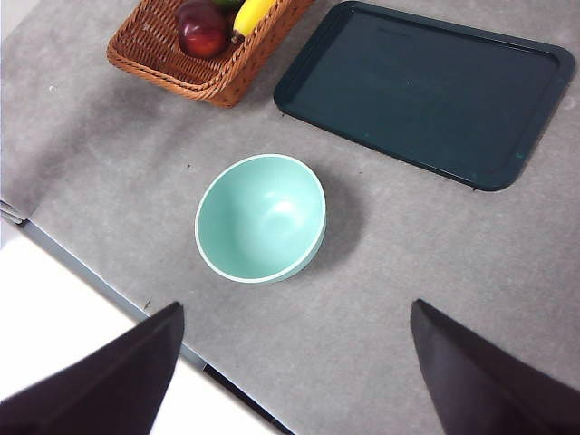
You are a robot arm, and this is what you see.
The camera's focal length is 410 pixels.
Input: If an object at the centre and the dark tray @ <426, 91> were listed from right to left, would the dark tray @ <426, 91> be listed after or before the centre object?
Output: Before.
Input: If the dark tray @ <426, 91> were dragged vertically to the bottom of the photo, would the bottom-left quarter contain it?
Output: No.
